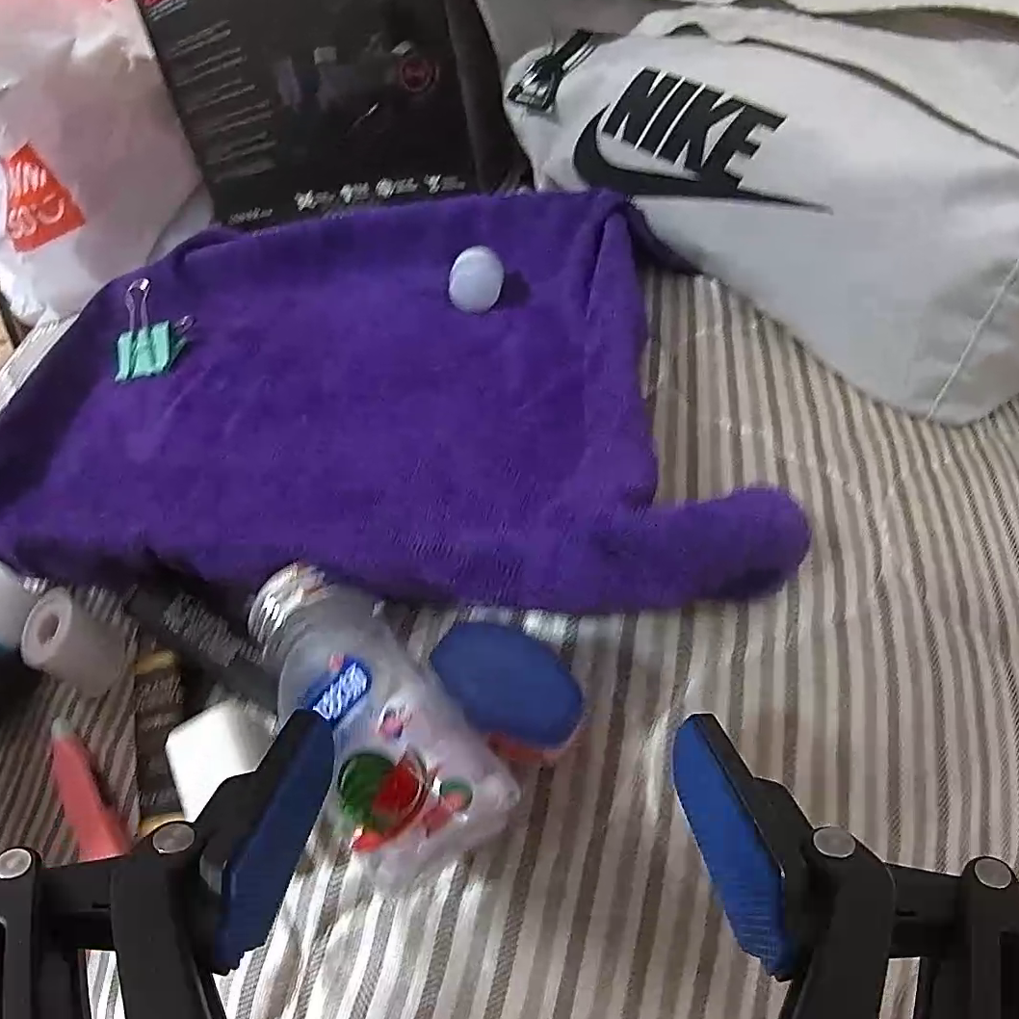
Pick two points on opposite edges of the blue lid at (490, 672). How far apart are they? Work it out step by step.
Real span ≈ 3.6 cm
Edge pixels: (441, 640), (575, 729)
Apparent span = √((575 - 441)² + (729 - 640)²) = 161 px
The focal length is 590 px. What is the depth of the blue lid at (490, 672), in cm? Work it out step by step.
Depth = focal length · real span / apparent span = 590 · 3.6 / 161 = 13.2 cm
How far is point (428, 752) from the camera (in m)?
0.113
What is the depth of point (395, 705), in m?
0.118
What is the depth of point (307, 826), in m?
0.091
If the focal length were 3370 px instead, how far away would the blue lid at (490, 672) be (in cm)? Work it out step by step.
Depth = focal length · real span / apparent span = 3370 · 3.6 / 161 = 75.4 cm
